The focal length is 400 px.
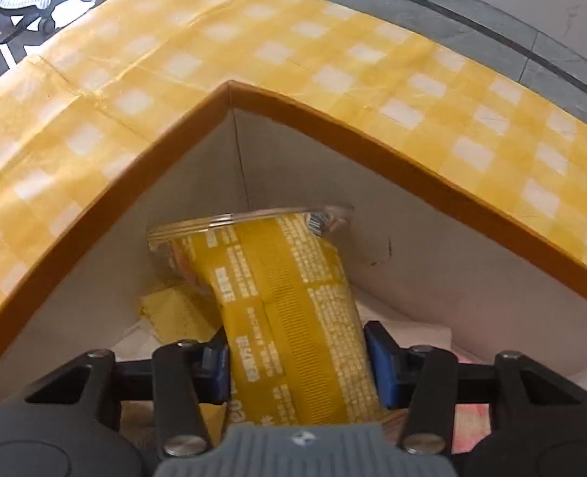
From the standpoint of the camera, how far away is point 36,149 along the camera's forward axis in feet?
0.901

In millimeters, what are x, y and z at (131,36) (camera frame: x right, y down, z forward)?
(-164, -201, 348)

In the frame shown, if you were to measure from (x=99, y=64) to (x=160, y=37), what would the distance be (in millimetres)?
65

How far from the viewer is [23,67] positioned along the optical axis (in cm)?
33.9

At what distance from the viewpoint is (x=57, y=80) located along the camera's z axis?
0.321 metres

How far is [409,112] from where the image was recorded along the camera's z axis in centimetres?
29.1

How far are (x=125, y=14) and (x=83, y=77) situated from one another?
0.374ft

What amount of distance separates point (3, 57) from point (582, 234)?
1.503 metres

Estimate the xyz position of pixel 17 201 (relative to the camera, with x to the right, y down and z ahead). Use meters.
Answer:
(-0.205, -0.027, 0.249)

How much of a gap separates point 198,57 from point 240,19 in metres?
0.070

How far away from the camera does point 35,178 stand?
26.0 cm

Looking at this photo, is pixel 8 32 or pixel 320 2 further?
pixel 8 32

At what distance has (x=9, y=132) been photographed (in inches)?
11.30

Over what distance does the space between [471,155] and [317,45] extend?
6.53 inches

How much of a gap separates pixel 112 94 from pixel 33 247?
148 millimetres

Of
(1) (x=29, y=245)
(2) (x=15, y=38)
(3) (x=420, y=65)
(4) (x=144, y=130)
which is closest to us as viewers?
(1) (x=29, y=245)

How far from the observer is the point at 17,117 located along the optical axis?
0.297m

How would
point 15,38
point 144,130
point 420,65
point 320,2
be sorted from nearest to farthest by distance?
point 144,130 < point 420,65 < point 320,2 < point 15,38

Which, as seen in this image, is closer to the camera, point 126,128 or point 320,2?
point 126,128

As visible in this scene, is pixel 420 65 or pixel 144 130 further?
pixel 420 65

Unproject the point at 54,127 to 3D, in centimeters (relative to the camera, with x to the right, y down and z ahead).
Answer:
(-20.0, -9.1, 28.6)

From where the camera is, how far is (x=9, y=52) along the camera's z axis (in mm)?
992

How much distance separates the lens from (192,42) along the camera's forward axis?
0.338m
